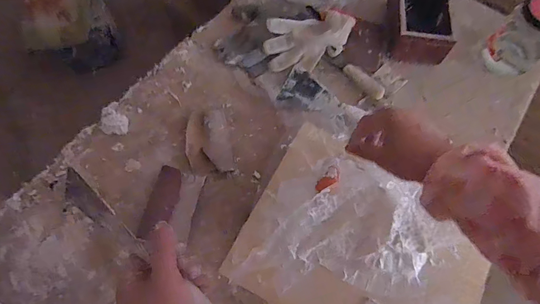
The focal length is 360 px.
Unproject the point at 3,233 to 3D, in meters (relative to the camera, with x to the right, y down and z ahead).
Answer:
(-0.385, 0.118, 0.523)

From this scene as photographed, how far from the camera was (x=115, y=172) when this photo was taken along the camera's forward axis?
0.58m

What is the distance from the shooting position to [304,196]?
538 millimetres

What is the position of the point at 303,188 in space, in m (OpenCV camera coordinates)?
(0.050, 0.055, 0.542)

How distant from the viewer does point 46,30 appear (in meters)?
1.36

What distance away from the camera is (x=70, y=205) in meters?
0.55

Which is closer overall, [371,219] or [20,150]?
[371,219]

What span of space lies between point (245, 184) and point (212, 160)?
0.07 meters

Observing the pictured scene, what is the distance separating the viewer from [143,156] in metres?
0.59

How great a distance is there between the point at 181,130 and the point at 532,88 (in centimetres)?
67.7

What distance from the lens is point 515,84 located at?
705 mm

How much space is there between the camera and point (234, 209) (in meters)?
0.57

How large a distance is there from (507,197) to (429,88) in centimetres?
41.4

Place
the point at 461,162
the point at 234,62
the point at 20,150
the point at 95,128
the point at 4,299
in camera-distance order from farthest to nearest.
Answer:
the point at 20,150, the point at 234,62, the point at 95,128, the point at 4,299, the point at 461,162

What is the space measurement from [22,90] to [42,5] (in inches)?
13.11

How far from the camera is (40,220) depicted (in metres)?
0.54

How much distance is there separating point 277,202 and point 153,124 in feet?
0.84

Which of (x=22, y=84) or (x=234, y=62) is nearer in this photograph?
(x=234, y=62)

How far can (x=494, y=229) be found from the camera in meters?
0.34

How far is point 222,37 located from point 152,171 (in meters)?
0.30

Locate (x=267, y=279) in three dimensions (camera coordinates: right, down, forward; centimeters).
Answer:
(-0.4, 18.3, 52.1)

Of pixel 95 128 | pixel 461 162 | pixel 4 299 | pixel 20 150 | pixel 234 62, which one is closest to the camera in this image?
pixel 461 162

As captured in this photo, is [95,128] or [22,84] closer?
[95,128]
